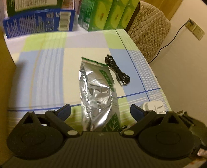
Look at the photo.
which farther the point at (88, 22) or the checked cloth at (51, 64)	The point at (88, 22)
sensor-to-point at (37, 101) distance	0.167m
range the point at (147, 114) to the checked cloth at (51, 64)	0.231m
range to the point at (49, 78)	0.200m
straight-line distance the point at (149, 19) to the point at (61, 52)	0.565m
